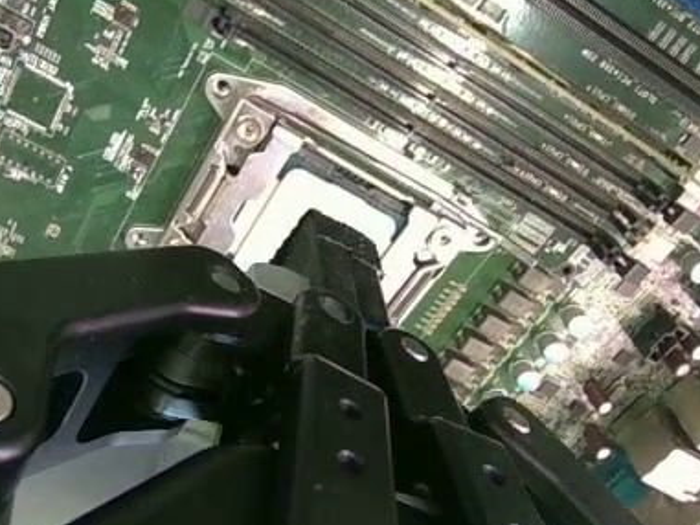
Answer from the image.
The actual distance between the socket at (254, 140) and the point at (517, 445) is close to 13 cm.
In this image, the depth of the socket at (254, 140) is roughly 21 cm.
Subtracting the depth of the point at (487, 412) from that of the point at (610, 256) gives 11 cm.
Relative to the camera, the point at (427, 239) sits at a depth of 23 cm.
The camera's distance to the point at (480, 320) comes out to 25 cm.
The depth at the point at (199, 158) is 22 cm.
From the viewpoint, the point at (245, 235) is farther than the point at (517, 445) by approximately 11 cm.
